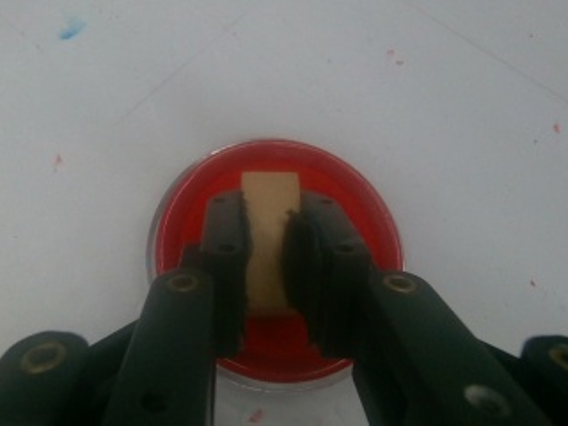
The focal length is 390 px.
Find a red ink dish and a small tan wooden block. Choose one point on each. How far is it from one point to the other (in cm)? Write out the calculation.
Red ink dish: pixel (277, 359), depth: about 10.7 cm
Small tan wooden block: pixel (270, 189), depth: about 9.8 cm
Difference across the image: about 4.7 cm
Depth difference = 10.7 - 9.8 = 0.9 cm
Straight-line distance = sqrt(difference across the image^2 + depth difference^2) = sqrt(4.7^2 + 0.9^2) = 4.8 cm
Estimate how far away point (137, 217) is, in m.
0.134
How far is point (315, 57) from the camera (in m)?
0.165
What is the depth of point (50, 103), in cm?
14.7
